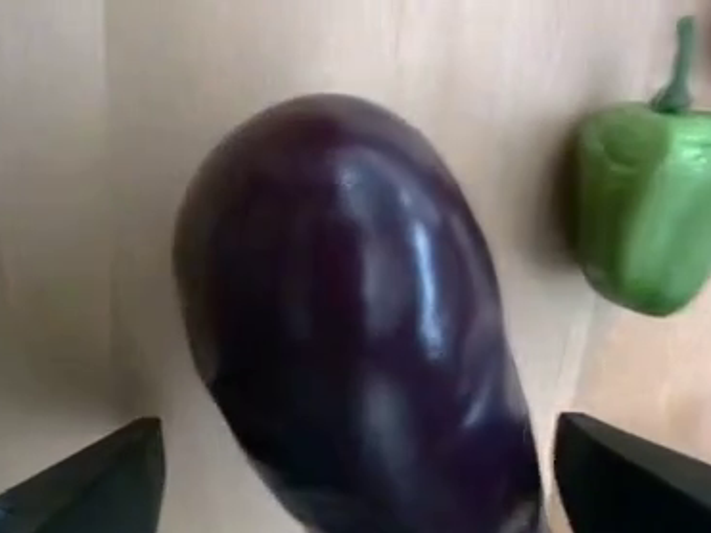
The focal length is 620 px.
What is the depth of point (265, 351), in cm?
6.9
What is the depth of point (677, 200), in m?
0.10
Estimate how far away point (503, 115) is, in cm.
10.8
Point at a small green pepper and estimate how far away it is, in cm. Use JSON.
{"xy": [667, 183], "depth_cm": 9.5}
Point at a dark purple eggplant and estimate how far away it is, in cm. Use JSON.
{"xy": [363, 365], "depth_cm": 6.7}
